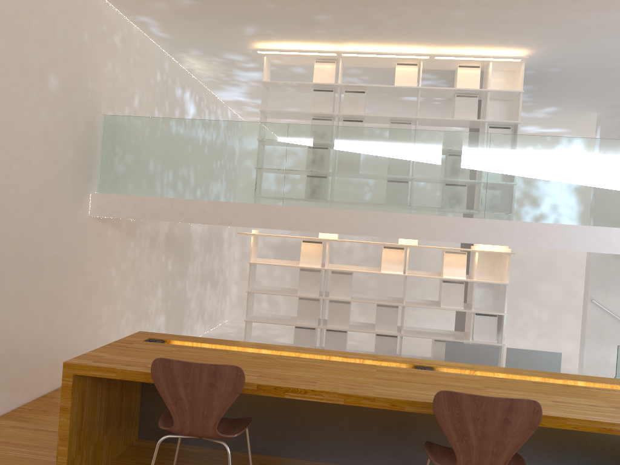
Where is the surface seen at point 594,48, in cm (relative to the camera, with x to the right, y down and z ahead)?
(289, -187, 545)

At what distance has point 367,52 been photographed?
5829 millimetres

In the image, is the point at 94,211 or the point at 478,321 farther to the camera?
the point at 478,321

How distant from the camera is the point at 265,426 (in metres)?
2.95

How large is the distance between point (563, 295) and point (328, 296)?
18.5ft

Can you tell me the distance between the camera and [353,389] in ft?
7.33

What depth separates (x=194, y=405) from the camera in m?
2.15

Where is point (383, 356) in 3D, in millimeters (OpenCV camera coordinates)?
(393, 664, 2867)

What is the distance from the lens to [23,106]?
4.06 m

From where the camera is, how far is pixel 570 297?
9639 mm

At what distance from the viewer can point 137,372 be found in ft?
7.49

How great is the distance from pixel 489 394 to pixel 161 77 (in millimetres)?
5563

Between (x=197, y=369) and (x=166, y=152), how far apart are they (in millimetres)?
3393

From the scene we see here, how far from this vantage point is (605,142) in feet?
15.2

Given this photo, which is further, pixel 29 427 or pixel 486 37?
pixel 486 37

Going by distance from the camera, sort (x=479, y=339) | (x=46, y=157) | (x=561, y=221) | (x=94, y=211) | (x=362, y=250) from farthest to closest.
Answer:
(x=362, y=250)
(x=479, y=339)
(x=94, y=211)
(x=561, y=221)
(x=46, y=157)

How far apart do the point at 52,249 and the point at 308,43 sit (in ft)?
11.1

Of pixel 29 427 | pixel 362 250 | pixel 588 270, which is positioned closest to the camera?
pixel 29 427

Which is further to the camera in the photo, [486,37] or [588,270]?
[588,270]

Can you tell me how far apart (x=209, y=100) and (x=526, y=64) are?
4590 millimetres

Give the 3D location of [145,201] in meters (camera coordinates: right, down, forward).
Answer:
(-1.54, -0.29, 5.03)

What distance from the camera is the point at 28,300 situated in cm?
429

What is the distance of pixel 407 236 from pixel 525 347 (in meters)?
6.21
